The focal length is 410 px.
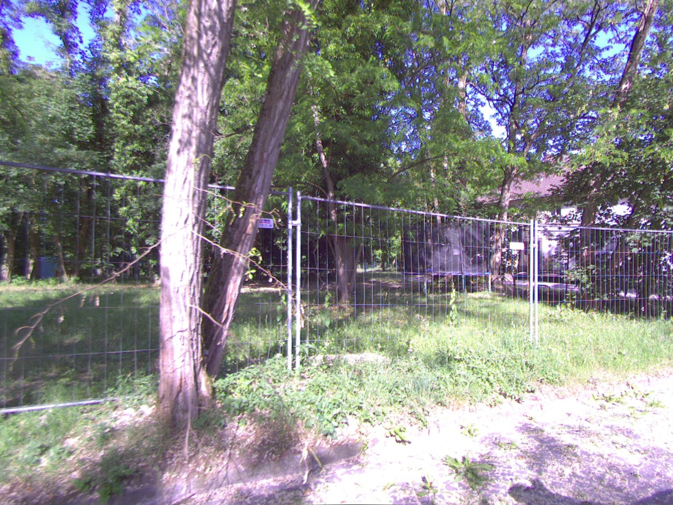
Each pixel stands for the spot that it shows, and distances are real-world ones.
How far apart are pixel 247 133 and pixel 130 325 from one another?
16.5 feet

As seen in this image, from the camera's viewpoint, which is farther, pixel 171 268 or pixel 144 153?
pixel 144 153

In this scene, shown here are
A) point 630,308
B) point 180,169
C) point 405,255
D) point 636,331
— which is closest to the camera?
point 180,169

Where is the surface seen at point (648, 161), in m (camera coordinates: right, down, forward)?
(6.24, -1.75, 7.99)

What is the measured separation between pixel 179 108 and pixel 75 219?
2446 cm

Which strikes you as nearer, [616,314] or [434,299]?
[616,314]

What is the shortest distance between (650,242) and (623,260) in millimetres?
758

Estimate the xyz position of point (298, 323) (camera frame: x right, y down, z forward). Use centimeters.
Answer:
(-73, 133, 806)

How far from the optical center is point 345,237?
1075cm

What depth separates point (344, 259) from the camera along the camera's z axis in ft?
38.5

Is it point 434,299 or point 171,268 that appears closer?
point 171,268

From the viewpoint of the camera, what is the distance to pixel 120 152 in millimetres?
20138

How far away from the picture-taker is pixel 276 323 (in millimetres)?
7814

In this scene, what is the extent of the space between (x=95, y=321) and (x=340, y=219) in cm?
544

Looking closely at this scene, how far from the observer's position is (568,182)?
42.1 feet

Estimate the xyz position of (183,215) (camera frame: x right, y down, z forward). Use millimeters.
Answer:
(-974, -228, 2702)

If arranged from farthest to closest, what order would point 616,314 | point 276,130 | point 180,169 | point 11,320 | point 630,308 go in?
point 630,308 > point 616,314 > point 11,320 > point 276,130 > point 180,169

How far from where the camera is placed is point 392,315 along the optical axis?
9.44 metres

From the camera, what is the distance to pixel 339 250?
11426 mm

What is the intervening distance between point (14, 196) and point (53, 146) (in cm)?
423

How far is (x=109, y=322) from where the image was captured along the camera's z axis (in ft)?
24.5

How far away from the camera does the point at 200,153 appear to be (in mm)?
2734

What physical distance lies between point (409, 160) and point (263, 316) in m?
5.19
